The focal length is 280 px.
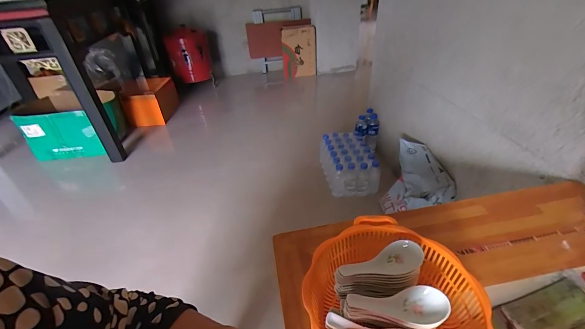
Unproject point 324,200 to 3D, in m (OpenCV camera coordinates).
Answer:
(0.173, 0.194, 1.528)

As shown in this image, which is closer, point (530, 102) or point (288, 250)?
point (288, 250)

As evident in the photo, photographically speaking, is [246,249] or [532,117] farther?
[246,249]

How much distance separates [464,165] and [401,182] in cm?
28.1

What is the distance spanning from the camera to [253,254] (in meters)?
1.76

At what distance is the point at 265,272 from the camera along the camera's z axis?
1.73 m

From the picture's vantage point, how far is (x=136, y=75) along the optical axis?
2.34 metres

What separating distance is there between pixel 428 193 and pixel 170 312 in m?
0.94

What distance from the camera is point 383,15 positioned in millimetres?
1413

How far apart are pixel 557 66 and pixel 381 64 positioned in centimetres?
94.8

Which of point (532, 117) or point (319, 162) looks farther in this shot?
point (319, 162)

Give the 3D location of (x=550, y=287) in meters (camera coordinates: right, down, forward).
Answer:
(0.393, 0.187, 0.425)

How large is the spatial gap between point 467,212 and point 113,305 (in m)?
0.60

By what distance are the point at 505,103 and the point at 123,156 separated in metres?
1.91

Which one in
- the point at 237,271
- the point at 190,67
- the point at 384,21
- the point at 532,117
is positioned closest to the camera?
the point at 532,117

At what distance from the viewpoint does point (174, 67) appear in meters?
2.58

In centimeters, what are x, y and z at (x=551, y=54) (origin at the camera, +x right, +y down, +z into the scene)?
(57.9, -24.8, 62.6)

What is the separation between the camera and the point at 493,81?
0.82m

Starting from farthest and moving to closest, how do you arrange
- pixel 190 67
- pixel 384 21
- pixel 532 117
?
pixel 190 67
pixel 384 21
pixel 532 117

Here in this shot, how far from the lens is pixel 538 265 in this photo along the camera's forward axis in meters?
0.46

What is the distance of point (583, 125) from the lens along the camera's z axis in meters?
0.59

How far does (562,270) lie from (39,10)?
1.98 m

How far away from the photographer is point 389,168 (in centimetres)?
151.0
